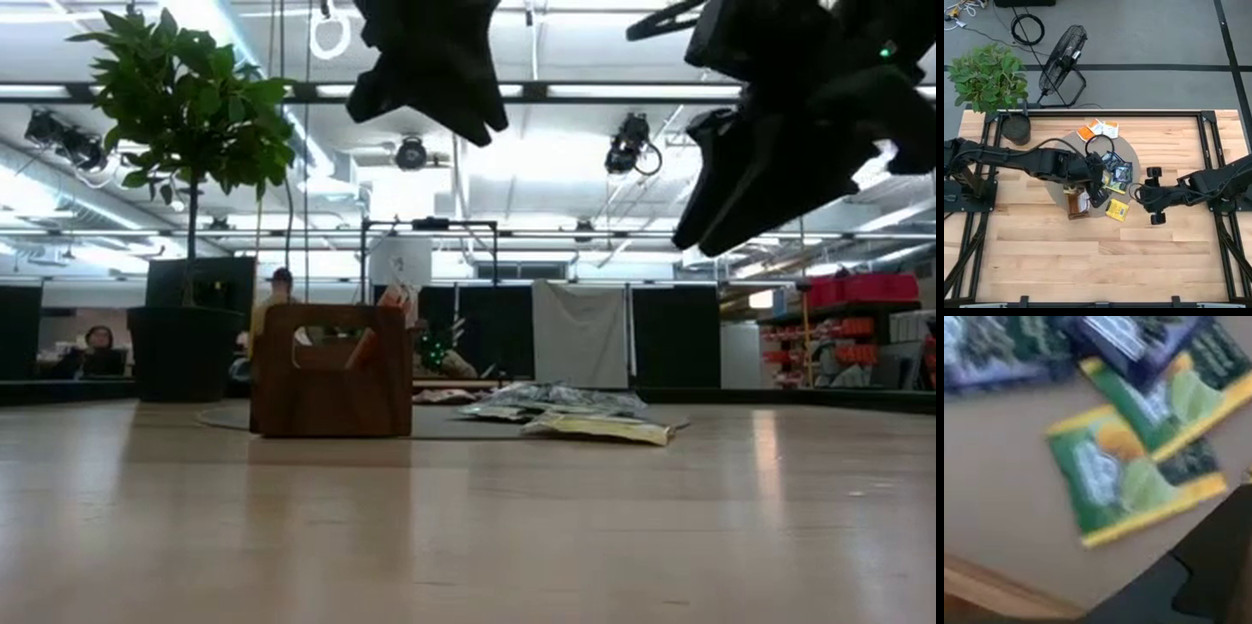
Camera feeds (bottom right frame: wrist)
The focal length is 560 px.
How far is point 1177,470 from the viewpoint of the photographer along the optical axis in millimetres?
289

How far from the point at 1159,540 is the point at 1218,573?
0.22 meters

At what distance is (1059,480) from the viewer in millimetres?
298

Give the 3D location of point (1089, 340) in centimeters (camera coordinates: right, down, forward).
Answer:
(-0.4, -6.5, 28.8)

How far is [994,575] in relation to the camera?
291mm

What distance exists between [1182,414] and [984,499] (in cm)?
10.5

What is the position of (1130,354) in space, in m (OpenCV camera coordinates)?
(0.017, -0.059, 0.290)

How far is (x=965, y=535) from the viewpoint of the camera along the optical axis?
29.9cm

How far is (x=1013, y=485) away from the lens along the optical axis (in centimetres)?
30.0

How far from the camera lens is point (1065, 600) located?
28.8 centimetres

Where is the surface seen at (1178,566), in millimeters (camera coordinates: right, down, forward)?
(10, 12, 73)

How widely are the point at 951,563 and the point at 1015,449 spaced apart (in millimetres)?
62

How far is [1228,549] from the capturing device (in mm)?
76

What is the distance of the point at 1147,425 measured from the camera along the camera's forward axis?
0.29 m

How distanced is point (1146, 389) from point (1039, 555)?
9.7 cm

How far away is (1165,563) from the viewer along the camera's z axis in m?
0.07

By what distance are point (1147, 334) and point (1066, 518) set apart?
4.03 inches
